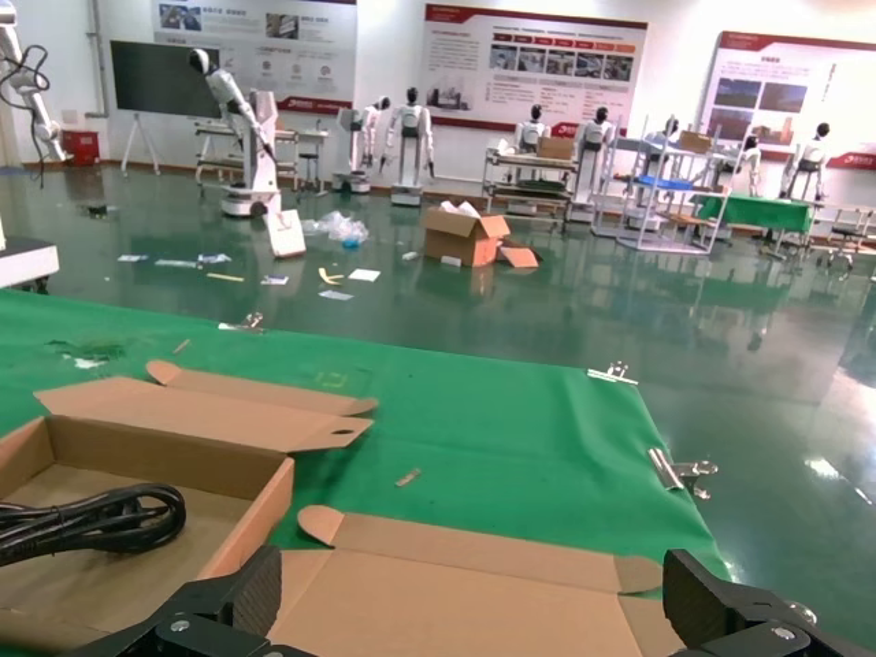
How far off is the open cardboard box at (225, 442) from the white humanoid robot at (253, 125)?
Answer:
547.9 cm
